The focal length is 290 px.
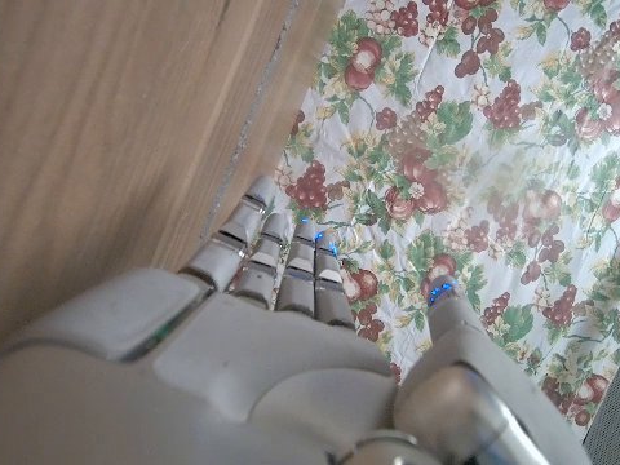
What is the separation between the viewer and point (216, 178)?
280mm

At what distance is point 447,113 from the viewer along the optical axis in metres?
0.557

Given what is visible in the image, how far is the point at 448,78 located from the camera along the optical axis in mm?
554

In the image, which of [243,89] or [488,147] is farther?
[488,147]

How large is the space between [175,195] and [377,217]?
0.426 m

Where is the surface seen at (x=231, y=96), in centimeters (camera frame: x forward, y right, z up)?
(24.0, -6.0, 9.9)

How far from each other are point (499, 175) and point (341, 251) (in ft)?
1.162

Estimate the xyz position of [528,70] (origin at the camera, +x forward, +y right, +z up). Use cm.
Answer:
(54.7, 44.0, 30.0)

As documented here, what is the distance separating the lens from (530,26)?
54.3 cm

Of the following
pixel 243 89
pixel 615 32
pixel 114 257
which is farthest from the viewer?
pixel 615 32

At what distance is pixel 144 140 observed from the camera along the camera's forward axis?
15.9 centimetres

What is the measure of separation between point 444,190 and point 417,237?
10.3 cm

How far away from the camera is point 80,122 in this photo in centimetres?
12.0

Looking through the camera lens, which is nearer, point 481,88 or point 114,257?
point 114,257

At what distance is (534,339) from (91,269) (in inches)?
30.10

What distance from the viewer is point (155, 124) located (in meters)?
0.163

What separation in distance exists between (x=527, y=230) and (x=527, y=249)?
0.126ft

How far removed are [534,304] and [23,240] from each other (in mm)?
763

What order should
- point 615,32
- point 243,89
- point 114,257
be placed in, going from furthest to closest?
point 615,32
point 243,89
point 114,257

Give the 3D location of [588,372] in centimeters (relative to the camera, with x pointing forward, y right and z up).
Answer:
(58.0, 62.6, -29.1)

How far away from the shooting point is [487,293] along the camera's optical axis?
57.7 centimetres

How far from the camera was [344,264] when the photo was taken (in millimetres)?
578

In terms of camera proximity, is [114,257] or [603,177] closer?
[114,257]
